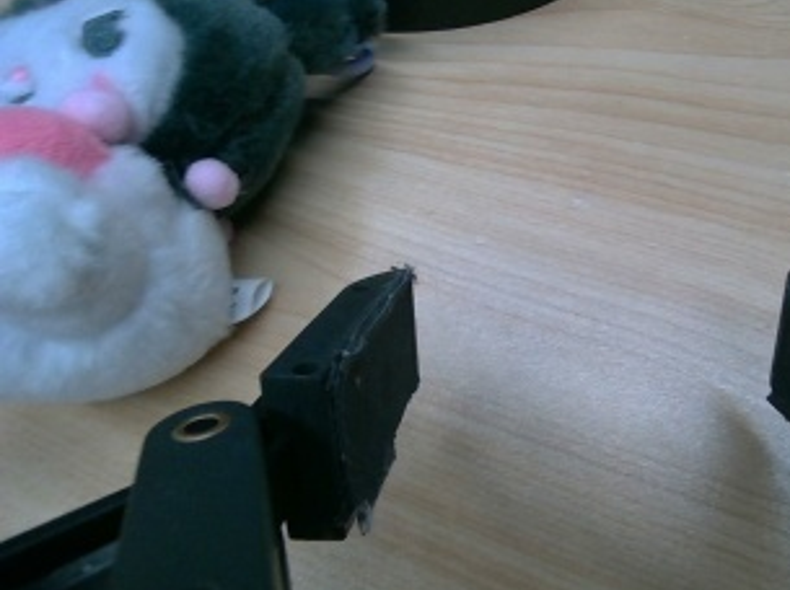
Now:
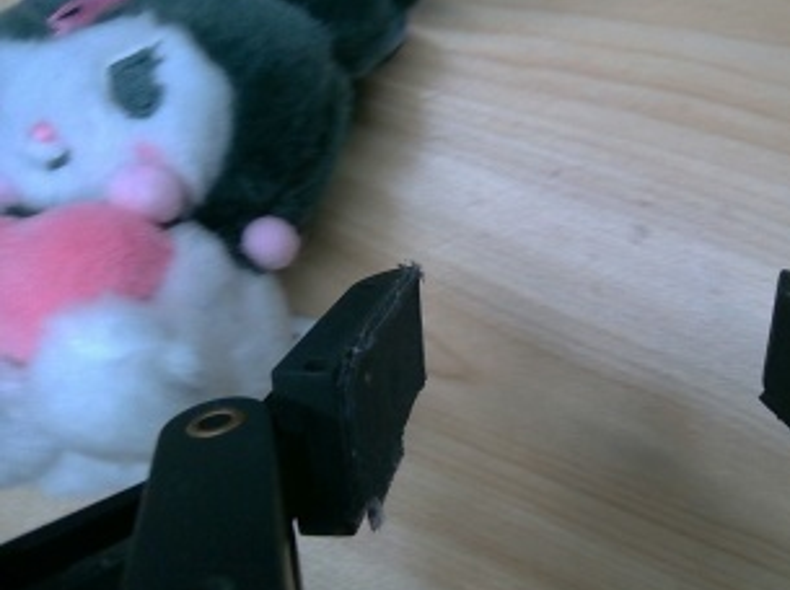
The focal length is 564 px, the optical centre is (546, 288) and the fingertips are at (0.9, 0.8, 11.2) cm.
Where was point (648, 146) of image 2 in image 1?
[588, 134]
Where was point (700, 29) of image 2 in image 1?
[633, 49]
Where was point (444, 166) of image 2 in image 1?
[395, 159]
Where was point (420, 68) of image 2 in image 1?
[381, 89]
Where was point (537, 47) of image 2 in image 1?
[487, 70]
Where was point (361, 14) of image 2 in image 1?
[318, 17]
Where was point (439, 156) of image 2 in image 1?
[392, 151]
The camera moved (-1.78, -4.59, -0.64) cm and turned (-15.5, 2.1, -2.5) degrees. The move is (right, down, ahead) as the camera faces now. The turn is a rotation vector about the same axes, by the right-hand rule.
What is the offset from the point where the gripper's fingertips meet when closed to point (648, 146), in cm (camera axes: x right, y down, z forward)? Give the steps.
Match in image 1: (588, 134)
Lens distortion: small
Corrected for the turn = (588, 134) rotated by (15.5, -2.1, 2.5) degrees = (582, -45)
Shift in y = -45 - 146 = -191 px
Pixels from centre = -45 - 288 = -333 px
Depth = (focal length * move down - pixels from centre * move ahead) / shift = (564 * (-4.59) - (-333) * (-0.64)) / (-191) = (-2588.76 - 213.12) / (-191) = -2801.88 / (-191) = 14.7 cm
Right of the camera = (x - centre x) * depth / focal length = (648 - 546) * 14.7 / 564 = 2.7 cm
Down from the camera = (y - centre y) * depth / focal length = (146 - 288) * 14.7 / 564 = -3.7 cm
From the fingertips = (right, down, depth) - fingertips = (2.7, -3.7, 14.7) - (0.9, 0.8, 11.2) = (1.8, -4.5, 3.5) cm
Is that point where the fingertips would close? no
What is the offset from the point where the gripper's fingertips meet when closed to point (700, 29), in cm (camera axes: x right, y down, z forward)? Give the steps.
Match in image 1: (633, 49)
Lens distortion: small
Corrected for the turn = (633, 49) rotated by (15.5, -2.1, 2.5) degrees = (641, -153)
Shift in y = -153 - 29 = -182 px
Pixels from centre = -153 - 288 = -441 px
Depth = (focal length * move down - pixels from centre * move ahead) / shift = (564 * (-4.59) - (-441) * (-0.64)) / (-182) = (-2588.76 - 282.24) / (-182) = -2871 / (-182) = 15.8 cm
Right of the camera = (x - centre x) * depth / focal length = (700 - 546) * 15.8 / 564 = 4.3 cm
Down from the camera = (y - centre y) * depth / focal length = (29 - 288) * 15.8 / 564 = -7.3 cm
From the fingertips = (right, down, depth) - fingertips = (4.3, -7.3, 15.8) - (0.9, 0.8, 11.2) = (3.4, -8.1, 4.6) cm
Is that point where the fingertips would close? no
